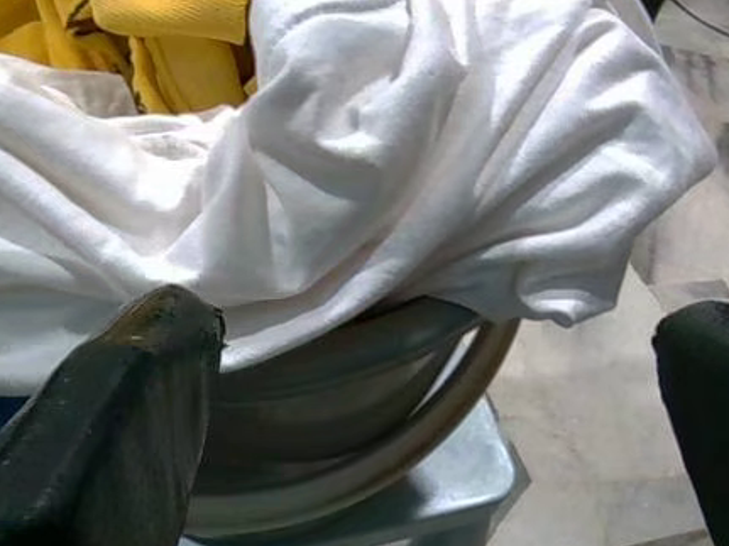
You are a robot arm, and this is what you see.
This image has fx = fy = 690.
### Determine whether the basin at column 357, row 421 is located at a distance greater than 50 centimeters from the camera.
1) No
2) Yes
1

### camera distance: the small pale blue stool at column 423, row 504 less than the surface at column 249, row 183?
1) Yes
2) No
2

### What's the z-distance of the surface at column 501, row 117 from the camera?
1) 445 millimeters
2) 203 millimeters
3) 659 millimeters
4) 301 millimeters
2

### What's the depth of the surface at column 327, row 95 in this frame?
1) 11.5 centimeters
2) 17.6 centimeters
2

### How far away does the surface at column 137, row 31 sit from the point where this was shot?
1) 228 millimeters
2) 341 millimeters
1

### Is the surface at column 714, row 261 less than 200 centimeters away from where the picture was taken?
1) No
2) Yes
2

